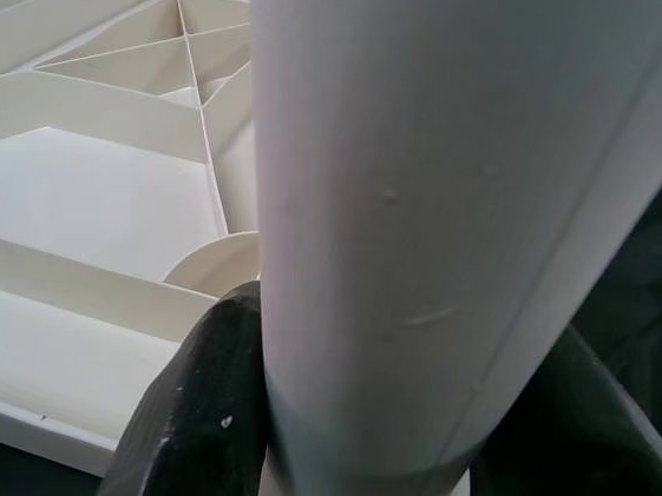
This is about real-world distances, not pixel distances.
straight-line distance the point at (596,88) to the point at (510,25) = 1.1 cm
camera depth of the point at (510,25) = 4.1 cm
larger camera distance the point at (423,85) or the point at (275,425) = the point at (275,425)
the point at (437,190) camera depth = 5.0 cm
